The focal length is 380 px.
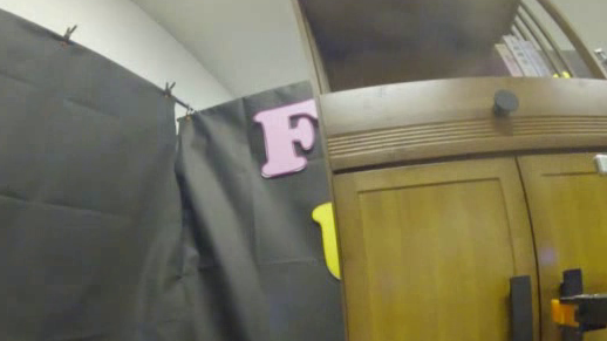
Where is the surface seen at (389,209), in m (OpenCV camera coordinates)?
(0.138, 0.065, 0.588)

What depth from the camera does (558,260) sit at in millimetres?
479

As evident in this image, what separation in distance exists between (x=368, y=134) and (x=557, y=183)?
0.335m

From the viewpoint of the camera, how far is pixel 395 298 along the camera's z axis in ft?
1.757

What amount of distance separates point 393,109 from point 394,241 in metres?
0.258

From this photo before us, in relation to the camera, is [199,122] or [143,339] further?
[199,122]

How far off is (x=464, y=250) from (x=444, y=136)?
0.689ft

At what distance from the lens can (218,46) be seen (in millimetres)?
3094

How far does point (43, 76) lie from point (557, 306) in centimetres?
156.7

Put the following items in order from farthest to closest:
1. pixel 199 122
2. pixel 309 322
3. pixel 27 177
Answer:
1. pixel 199 122
2. pixel 309 322
3. pixel 27 177

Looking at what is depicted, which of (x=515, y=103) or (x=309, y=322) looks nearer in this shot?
(x=515, y=103)

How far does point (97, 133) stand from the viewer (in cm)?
127.8

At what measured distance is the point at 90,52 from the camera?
4.517ft

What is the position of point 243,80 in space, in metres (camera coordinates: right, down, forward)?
(-0.546, -1.013, 3.532)

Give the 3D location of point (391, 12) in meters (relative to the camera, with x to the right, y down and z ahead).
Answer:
(0.272, -0.550, 1.017)

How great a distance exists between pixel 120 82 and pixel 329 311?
141.3cm

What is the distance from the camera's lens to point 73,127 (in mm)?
1159

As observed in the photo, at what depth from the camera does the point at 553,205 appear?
20.10 inches

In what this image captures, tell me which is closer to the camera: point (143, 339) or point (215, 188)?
point (143, 339)

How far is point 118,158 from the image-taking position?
4.436 ft

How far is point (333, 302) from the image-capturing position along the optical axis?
1265mm

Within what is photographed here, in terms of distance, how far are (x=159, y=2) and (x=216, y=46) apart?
2.253 feet

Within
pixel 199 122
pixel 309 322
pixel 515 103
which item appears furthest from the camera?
pixel 199 122
